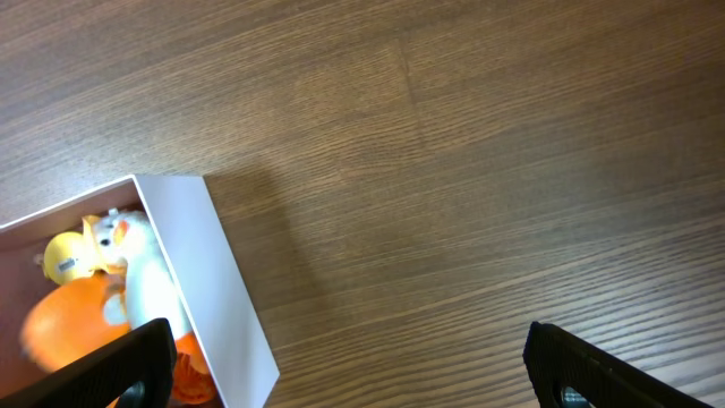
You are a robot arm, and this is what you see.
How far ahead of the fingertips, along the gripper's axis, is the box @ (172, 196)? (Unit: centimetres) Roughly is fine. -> 17 cm
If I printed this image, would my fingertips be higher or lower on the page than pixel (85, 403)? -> higher
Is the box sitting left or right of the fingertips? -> left
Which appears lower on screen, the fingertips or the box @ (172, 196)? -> the fingertips
